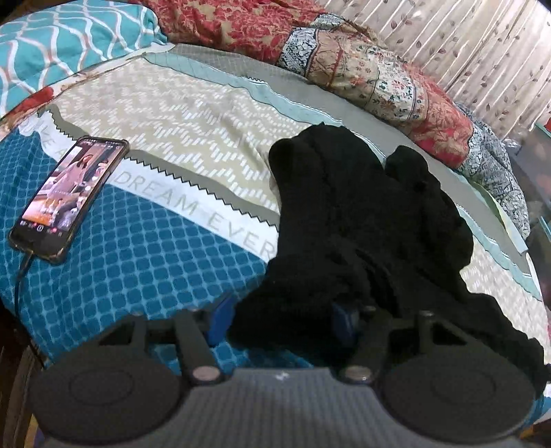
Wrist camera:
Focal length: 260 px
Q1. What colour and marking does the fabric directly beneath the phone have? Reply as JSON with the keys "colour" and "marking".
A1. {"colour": "blue", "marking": "small pale dots or dashes"}

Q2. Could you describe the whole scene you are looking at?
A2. A crumpled piece of dark clothing or cloth lies across a patterned cover with blue and cream areas. A phone with a lit screen and a cable attached is on the left, and red floral fabric is bunched along the far side. Your dark gripper fingers show at the bottom of the view.

Q3. I want to know how far the phone at (68, 197) is from the camera. I need it in mm.
A3. 172 mm

Q4. How do the point at (267, 23) and the bedspread at (144, 241) compare, which is closer to the camera?
A4. the bedspread at (144, 241)

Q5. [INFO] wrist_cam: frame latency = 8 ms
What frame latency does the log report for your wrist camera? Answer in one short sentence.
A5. The log reports a frame latency of 8 ms.

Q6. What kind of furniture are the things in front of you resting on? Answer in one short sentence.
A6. They are resting on what looks like a bed.

